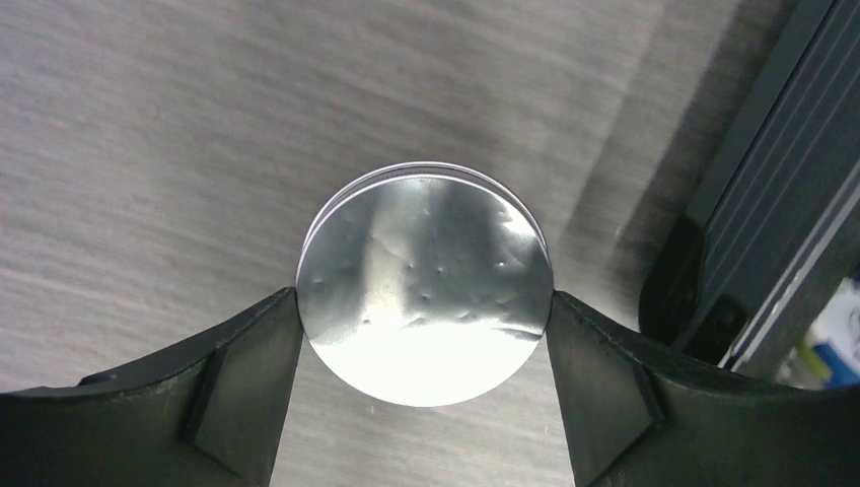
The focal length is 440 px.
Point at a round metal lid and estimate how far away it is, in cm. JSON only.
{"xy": [425, 276], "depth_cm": 13.7}
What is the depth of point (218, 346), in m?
0.094
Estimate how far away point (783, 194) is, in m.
0.102
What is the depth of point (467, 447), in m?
0.180
